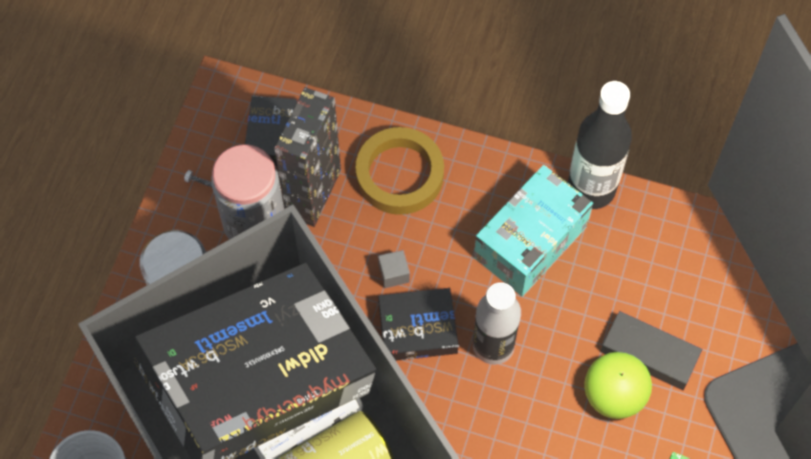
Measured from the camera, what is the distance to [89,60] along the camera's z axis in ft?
9.495

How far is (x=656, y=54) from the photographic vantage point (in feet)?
9.507

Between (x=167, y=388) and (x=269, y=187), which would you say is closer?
(x=167, y=388)

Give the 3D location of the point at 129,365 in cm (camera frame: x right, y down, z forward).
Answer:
(-31.6, 15.6, 175.1)

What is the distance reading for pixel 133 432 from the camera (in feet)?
5.668

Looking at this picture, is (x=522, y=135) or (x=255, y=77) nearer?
(x=255, y=77)

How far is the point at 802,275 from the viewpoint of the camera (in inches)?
60.87

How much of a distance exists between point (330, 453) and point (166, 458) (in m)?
0.230

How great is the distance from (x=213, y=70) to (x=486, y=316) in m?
0.514

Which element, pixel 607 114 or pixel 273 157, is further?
pixel 273 157

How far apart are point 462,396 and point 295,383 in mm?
262

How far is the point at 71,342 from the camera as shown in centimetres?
266.4

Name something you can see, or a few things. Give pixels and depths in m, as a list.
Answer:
- bottle [496, 324]: 1.653 m

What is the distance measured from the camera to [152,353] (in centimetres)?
154.6

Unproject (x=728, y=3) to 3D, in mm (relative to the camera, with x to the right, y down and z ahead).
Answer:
(621, -435, 2943)

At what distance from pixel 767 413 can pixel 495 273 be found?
1.140 ft

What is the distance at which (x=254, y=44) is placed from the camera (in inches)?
114.49

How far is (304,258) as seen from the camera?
1735 millimetres
